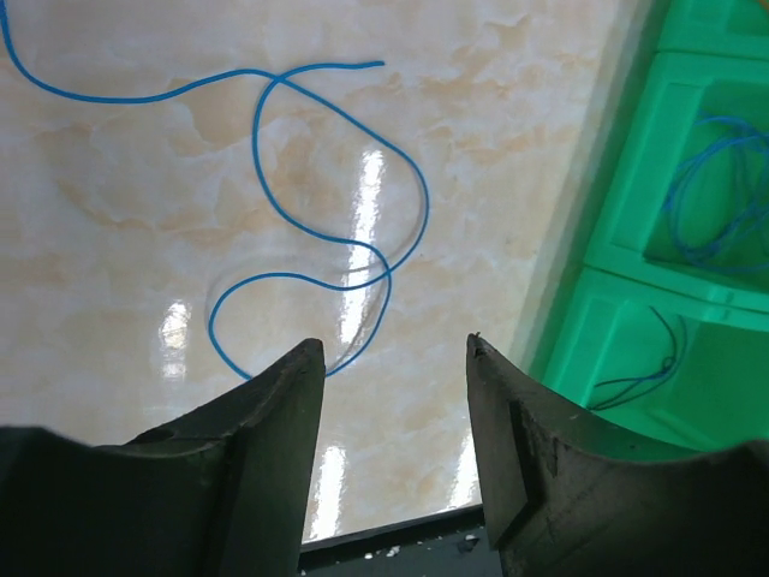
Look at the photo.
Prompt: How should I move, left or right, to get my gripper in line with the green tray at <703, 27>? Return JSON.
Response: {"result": "right"}

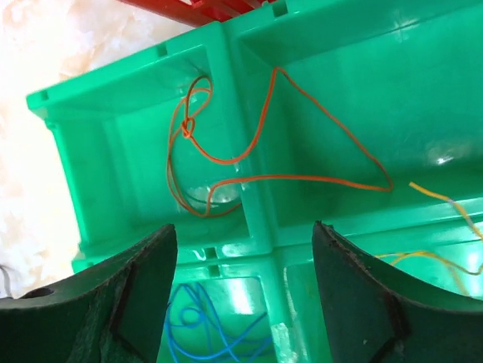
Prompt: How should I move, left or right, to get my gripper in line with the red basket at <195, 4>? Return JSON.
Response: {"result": "left"}

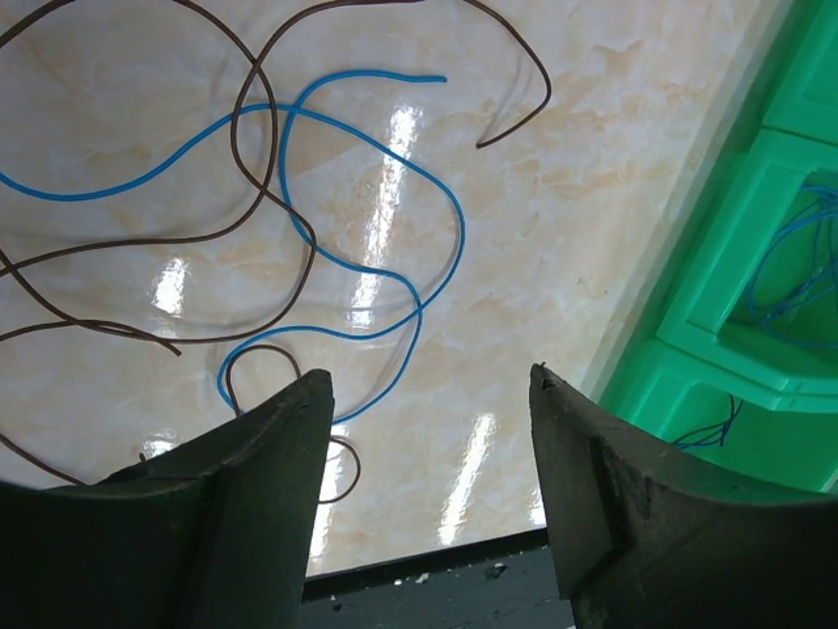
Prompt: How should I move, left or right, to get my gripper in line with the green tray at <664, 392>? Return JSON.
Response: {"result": "right"}

